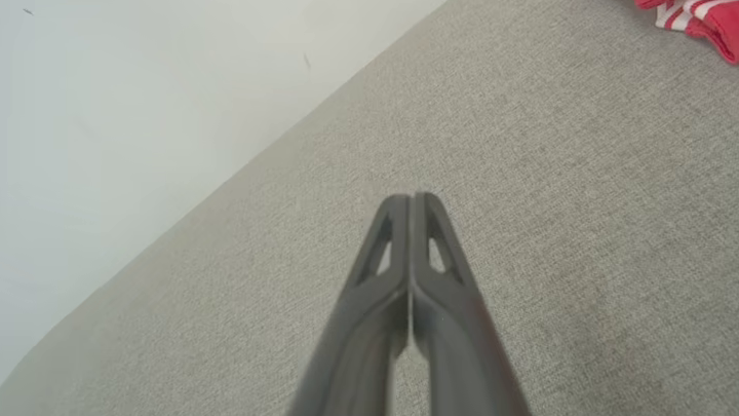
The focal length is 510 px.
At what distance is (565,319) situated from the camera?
175 millimetres

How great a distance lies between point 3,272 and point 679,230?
91.6 centimetres

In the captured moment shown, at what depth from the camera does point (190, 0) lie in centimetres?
59.2

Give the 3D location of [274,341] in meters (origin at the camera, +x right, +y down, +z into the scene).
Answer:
(-0.050, 0.071, 0.277)

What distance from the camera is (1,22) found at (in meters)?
0.599

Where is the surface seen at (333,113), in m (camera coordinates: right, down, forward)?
(-0.031, -0.082, 0.439)

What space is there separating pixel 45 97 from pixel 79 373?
379 millimetres

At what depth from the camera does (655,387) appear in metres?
0.144

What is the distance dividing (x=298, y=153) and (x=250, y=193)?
5.3 centimetres

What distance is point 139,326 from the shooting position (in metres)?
0.415

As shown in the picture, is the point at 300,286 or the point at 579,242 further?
the point at 300,286

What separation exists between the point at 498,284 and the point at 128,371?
0.957 feet

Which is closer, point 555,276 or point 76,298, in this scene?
point 555,276

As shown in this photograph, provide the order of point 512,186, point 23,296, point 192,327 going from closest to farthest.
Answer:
point 512,186, point 192,327, point 23,296

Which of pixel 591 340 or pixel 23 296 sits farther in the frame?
pixel 23 296

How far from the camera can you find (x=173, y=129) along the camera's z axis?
685 mm

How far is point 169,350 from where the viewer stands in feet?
1.148

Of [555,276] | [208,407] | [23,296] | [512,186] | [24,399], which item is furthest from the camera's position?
[23,296]

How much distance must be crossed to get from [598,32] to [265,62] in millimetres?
469

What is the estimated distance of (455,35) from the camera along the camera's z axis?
1.196 feet

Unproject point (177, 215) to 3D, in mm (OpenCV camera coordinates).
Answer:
(-275, 10, 763)

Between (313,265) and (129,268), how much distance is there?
0.333 meters

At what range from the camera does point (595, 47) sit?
240mm
